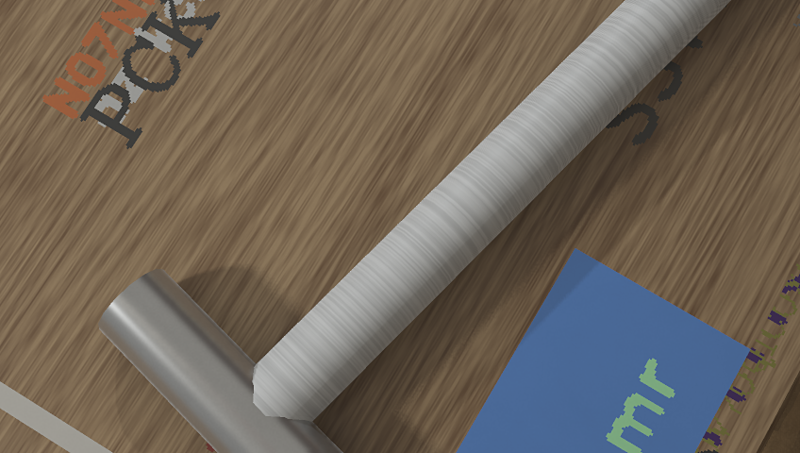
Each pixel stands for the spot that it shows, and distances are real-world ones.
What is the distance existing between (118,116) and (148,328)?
0.269 feet

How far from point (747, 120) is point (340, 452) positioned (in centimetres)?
17.4

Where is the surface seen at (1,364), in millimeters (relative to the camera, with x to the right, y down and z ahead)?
(-128, 44, 389)

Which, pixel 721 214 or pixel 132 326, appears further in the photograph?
pixel 721 214

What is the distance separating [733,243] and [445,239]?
0.098m

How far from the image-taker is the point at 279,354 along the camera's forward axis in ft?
1.202

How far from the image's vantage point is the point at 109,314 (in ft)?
1.207

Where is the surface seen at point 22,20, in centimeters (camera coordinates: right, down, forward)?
(-12.9, -7.1, 41.4)

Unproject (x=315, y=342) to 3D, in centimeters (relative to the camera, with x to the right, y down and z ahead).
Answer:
(-2.5, 3.5, 36.5)

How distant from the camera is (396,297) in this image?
14.50 inches

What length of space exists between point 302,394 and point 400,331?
0.037 meters

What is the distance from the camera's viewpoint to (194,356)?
36.3 cm

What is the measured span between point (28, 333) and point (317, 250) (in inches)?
3.81

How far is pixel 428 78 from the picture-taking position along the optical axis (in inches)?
16.09

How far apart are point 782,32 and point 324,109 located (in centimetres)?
15.8

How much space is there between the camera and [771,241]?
0.396 meters

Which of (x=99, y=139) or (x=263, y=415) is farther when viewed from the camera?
(x=99, y=139)

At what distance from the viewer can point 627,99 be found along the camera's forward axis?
1.277 ft

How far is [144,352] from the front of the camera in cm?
36.5

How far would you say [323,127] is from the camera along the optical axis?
40.5 centimetres
